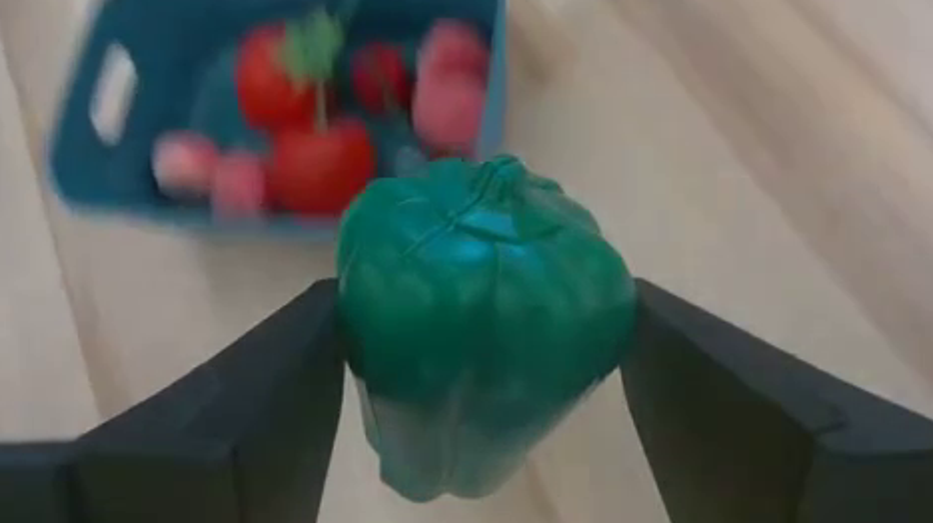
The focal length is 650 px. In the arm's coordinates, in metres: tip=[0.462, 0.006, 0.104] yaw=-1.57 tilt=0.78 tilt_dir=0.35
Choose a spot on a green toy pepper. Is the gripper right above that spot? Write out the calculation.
Green toy pepper: at (478, 316)
Where the gripper would land: (487, 300)
Error right in the picture ≈ 0.004 m
Error up in the picture ≈ -0.007 m
Picture right, in the arm's axes = (cos(yaw), sin(yaw)) = (cos(-1.57), sin(-1.57)) = (0.001, -1.000)
Picture up, in the arm's axes = (-sin(yaw), cos(yaw)) = (1.000, 0.001)
Move = error right × picture right + error up × picture up = 0.004 × (0.001, -1.000) + (-0.007) × (1.000, 0.001) = (-0.007, -0.004) m
New position = tip + move = (0.462, 0.006) + (-0.007, -0.004) = (0.455, 0.002) m
Distance to move = √((-0.007)² + (-0.004)²) = 0.008 m
Lined up (within 0.02 m)? 0.008 < 0.02, so yes
